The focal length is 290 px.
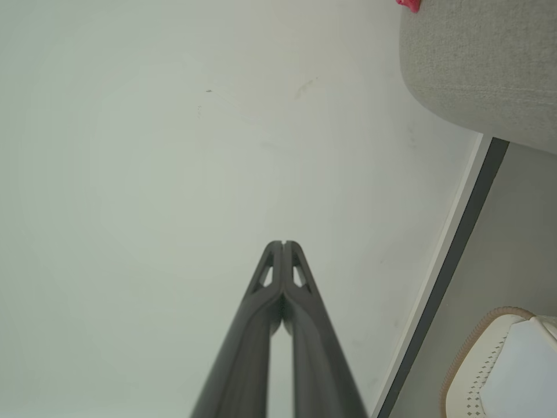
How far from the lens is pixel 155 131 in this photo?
1.719 feet

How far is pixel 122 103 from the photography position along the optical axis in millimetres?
503

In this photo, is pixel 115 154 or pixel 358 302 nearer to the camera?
pixel 115 154

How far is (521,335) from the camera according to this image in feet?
1.275

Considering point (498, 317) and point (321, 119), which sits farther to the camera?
point (321, 119)

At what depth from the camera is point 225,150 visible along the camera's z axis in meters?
0.543

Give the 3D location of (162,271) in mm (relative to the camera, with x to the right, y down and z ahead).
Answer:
(-263, 142, 640)

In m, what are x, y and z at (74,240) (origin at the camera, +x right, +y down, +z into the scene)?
(-0.431, 0.065, 0.597)

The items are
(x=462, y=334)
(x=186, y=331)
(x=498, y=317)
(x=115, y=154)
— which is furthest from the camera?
(x=186, y=331)

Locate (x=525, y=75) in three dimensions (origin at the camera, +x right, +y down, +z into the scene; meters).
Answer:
(0.166, -0.090, 0.184)

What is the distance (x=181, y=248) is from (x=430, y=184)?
54.9cm

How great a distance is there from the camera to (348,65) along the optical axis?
49.6cm

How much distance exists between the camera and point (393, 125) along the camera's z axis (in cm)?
53.8

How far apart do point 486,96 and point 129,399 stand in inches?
42.59

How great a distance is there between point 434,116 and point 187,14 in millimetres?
459

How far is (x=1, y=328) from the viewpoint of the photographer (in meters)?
0.673

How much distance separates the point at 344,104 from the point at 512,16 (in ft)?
1.136

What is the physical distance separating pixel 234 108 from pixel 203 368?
684 mm

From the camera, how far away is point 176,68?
0.487 meters

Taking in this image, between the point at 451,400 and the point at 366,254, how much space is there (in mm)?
321

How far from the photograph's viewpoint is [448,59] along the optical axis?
26.0 centimetres

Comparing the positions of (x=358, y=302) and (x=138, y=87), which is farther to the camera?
(x=358, y=302)

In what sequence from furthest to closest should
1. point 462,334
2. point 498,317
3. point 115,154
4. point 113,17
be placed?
point 462,334 > point 115,154 > point 113,17 > point 498,317
